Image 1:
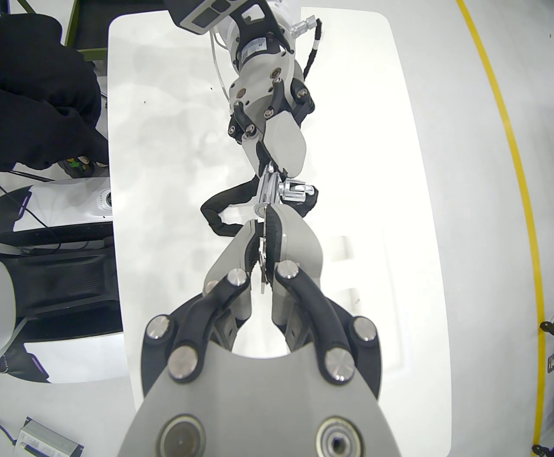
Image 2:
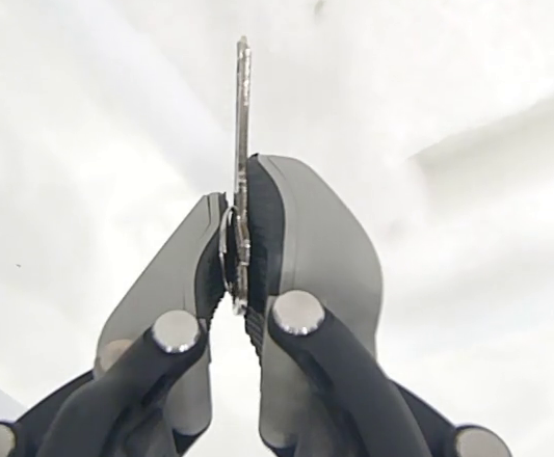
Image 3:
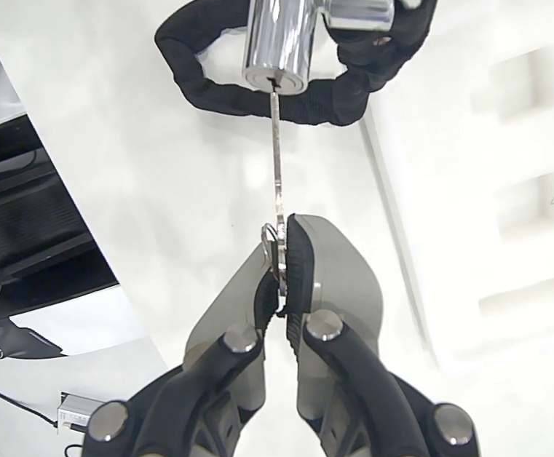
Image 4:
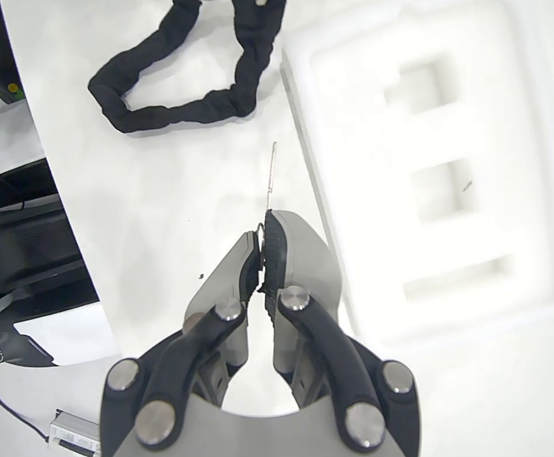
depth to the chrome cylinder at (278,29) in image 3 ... 9 cm
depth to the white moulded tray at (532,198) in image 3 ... 26 cm
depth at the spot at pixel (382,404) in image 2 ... 7 cm
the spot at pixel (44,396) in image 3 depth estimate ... 119 cm
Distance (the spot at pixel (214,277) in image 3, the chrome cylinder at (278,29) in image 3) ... 28 cm
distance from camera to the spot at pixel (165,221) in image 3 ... 33 cm
